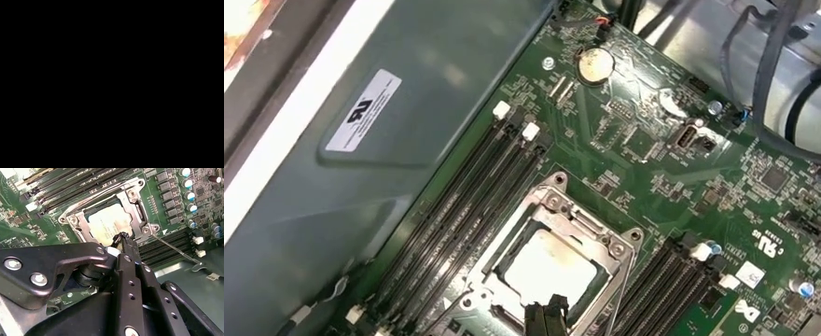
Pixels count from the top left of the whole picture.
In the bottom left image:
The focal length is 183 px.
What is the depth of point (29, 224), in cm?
20.7
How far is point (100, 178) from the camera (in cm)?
18.4
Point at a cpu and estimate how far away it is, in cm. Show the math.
Pixel: (109, 223)
Edge pixels: (91, 233), (130, 216)
Apparent size = √((130 - 91)² + (233 - 216)²) = 43 px
Physical size ≈ 4.9 cm
Distance = focal length × physical size / apparent size = 183 × 4.9 / 43 = 20.9 cm
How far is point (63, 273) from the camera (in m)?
0.098
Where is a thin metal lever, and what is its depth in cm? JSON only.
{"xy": [172, 247], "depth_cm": 23.2}
